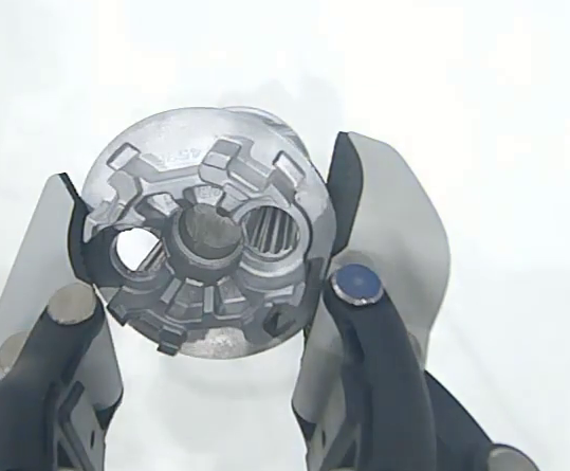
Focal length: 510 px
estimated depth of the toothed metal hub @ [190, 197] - 4 in
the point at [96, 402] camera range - 4 in
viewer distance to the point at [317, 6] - 7 in
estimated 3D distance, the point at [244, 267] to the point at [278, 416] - 6 in
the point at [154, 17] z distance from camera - 7 in
